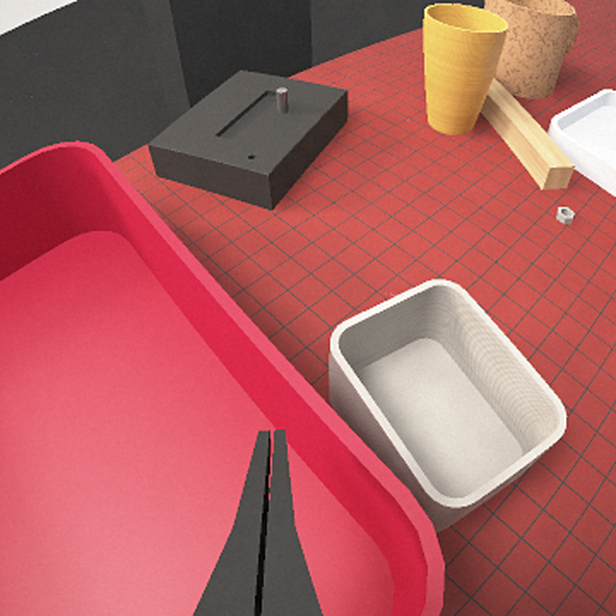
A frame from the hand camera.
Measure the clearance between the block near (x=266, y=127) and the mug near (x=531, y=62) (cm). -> 14 centimeters
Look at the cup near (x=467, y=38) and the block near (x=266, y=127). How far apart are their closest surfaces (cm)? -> 5 centimeters
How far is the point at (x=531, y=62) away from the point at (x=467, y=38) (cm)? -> 12 centimeters
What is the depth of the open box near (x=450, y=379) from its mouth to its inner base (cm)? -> 4 centimeters
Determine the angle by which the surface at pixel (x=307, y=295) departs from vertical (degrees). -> 90°
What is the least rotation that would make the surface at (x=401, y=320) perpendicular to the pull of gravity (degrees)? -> 90°
